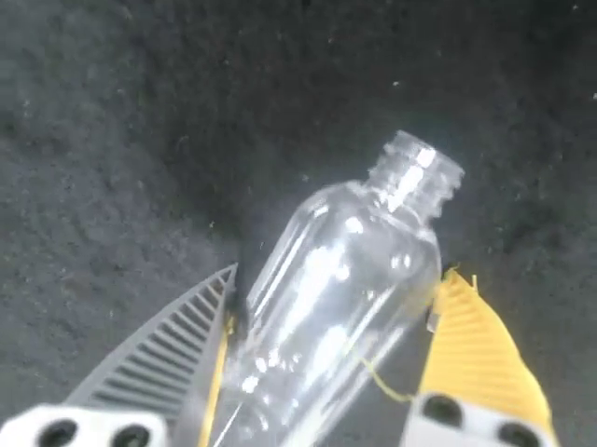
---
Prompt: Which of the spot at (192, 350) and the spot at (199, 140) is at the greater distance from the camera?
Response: The spot at (199, 140).

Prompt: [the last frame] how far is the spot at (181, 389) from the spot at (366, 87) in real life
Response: 8.7 cm.

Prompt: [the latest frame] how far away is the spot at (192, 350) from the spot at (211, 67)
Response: 7.2 cm.

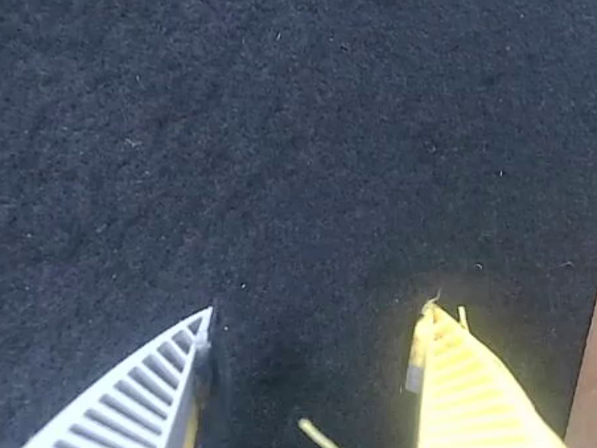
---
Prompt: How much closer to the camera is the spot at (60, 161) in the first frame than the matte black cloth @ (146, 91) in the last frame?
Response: 6.3 cm.

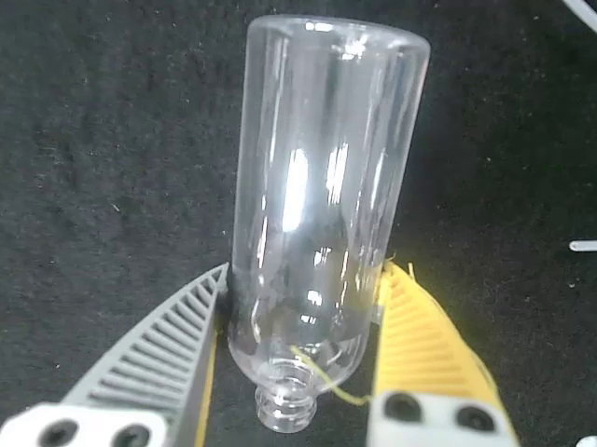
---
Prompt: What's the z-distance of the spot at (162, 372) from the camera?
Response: 8.8 cm.

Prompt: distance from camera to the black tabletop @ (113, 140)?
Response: 16.8 cm.

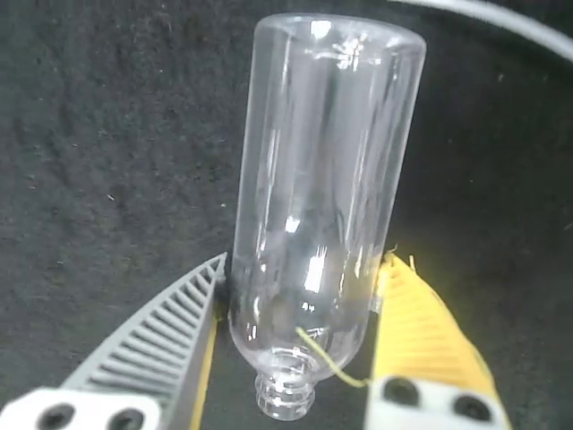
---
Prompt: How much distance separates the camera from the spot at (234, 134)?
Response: 14.8 cm.

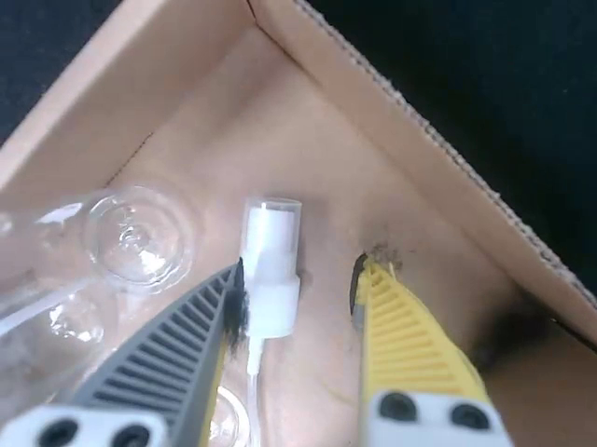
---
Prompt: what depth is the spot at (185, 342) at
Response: 9.7 cm.

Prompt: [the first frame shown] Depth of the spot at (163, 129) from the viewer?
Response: 12.0 cm.

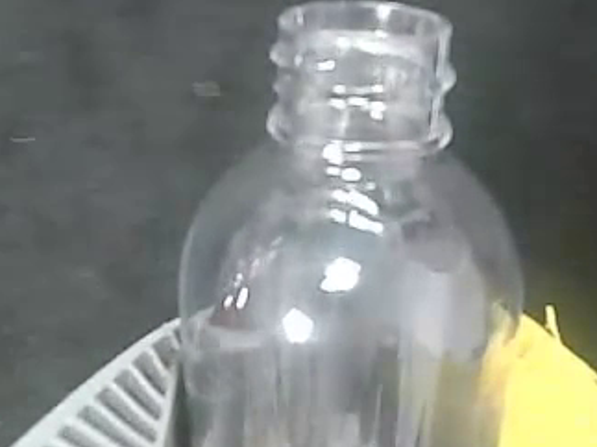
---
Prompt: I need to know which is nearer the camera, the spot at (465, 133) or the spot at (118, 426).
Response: The spot at (118, 426).

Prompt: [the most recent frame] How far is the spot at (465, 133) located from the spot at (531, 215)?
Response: 2.2 cm.

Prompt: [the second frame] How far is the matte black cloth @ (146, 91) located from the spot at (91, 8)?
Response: 3.5 cm.

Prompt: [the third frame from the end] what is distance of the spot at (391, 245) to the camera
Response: 15.2 cm.

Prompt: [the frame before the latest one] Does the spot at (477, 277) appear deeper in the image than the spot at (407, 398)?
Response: Yep.

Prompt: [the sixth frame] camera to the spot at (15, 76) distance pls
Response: 17.3 cm.

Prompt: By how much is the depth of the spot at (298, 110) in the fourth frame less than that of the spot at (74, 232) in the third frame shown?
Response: 8.0 cm.

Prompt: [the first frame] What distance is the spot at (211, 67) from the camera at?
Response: 11.3 cm.

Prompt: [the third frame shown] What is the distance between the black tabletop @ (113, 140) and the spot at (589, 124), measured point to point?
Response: 17.4 cm.

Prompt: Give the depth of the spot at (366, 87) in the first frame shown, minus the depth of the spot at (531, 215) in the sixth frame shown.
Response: -5.4 cm.

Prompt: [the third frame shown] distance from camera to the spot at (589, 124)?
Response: 14.5 cm.

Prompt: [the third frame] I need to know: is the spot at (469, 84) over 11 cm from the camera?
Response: Yep.

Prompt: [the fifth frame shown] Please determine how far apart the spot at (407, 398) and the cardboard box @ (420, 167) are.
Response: 6.1 cm.

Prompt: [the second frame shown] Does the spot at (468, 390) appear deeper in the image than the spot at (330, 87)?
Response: Nope.

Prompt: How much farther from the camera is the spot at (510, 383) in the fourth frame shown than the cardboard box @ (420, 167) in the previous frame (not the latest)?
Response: 4.5 cm.

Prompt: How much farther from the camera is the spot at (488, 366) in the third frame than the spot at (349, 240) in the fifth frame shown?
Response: 2.9 cm.

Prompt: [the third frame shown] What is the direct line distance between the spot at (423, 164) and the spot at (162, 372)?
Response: 11.3 cm.

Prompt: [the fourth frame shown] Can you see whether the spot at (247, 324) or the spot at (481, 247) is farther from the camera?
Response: The spot at (481, 247).

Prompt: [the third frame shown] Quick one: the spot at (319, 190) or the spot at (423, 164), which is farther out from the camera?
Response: The spot at (423, 164).

